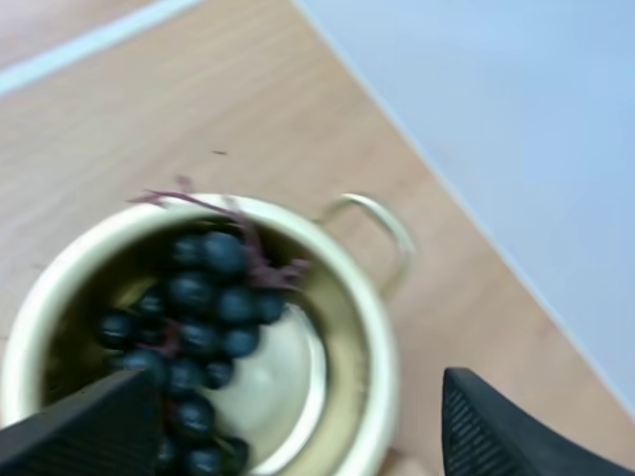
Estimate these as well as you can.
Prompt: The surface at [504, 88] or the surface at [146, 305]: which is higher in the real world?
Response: the surface at [504, 88]

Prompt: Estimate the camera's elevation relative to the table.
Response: 31.6 cm

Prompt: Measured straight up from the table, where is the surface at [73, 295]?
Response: 6.9 cm

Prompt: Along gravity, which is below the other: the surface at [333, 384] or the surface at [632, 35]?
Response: the surface at [333, 384]

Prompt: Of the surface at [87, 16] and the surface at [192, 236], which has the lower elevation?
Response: the surface at [87, 16]

